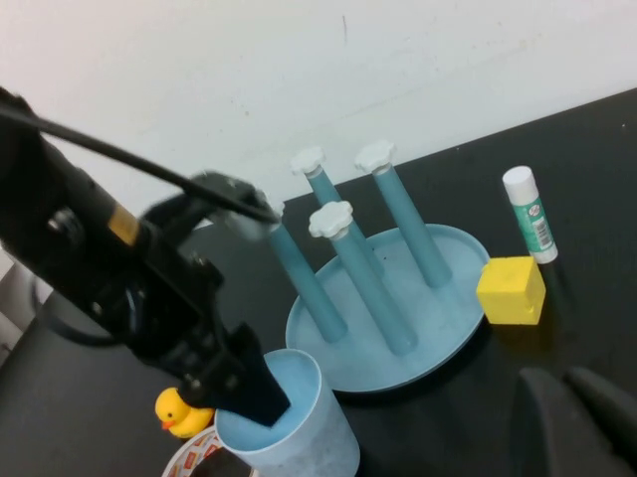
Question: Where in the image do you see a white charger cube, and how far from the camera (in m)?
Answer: white charger cube not visible

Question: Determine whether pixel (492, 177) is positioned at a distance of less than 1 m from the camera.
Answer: yes

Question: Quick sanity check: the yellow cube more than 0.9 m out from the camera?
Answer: no

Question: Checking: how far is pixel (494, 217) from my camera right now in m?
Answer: 0.476 m

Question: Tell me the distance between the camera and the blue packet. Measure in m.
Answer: no blue packet in this image

